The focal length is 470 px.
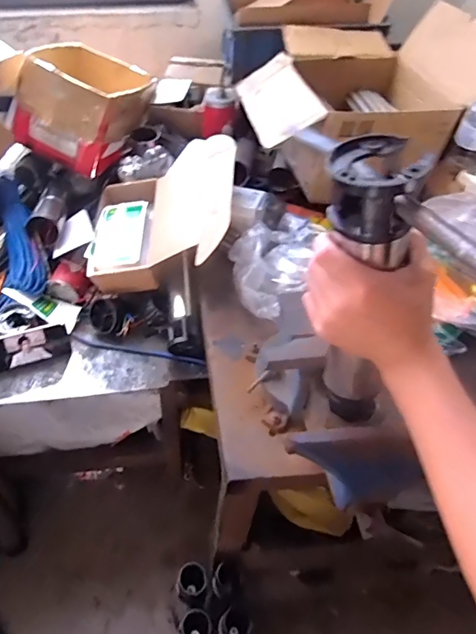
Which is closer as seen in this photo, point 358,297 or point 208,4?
point 358,297

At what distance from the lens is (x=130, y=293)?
38.37 inches

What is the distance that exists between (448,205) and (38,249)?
0.81m

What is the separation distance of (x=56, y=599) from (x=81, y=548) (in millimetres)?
148

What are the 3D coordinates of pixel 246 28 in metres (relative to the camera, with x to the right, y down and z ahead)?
(0.019, -0.712, 1.130)

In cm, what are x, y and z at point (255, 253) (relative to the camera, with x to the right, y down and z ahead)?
(2.9, -12.0, 88.1)

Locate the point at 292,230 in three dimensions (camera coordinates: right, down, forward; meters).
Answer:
(0.103, -0.175, 0.944)

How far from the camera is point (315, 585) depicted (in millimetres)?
1279

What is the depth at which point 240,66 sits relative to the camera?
1.12 m

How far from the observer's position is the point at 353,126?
891 millimetres

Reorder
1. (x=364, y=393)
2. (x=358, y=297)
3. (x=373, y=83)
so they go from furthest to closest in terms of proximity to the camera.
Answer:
(x=373, y=83) > (x=364, y=393) > (x=358, y=297)

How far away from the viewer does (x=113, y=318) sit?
3.131 feet

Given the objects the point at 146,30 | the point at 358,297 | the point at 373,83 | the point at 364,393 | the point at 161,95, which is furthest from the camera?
the point at 146,30

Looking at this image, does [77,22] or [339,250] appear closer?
[339,250]

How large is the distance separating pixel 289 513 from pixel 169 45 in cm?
142.3

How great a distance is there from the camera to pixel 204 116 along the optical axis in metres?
1.23

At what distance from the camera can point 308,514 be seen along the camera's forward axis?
1.24 meters

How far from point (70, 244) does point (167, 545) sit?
0.84 metres

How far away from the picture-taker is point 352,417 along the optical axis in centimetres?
62.1

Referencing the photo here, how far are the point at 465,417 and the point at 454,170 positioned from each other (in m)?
0.76

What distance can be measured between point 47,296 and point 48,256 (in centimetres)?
9.3

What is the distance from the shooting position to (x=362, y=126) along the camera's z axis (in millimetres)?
889

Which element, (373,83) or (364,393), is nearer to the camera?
(364,393)
